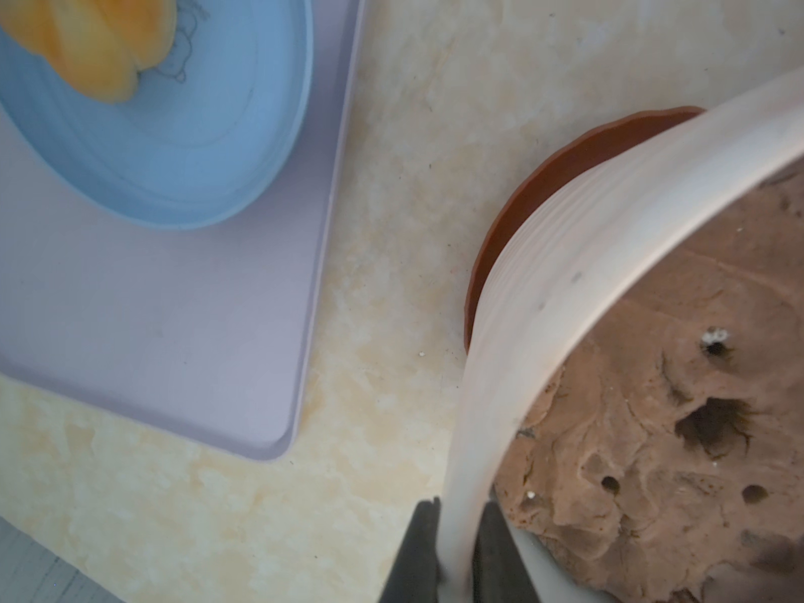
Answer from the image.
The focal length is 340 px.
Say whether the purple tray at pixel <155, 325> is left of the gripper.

yes

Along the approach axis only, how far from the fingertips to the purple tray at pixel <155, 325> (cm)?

Approx. 15.4 cm.

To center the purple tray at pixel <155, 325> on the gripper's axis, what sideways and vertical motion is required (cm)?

Left 21.0 cm, down 3.0 cm.

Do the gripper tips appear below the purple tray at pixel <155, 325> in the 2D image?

Yes.

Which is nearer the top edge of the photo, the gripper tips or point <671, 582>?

The gripper tips.

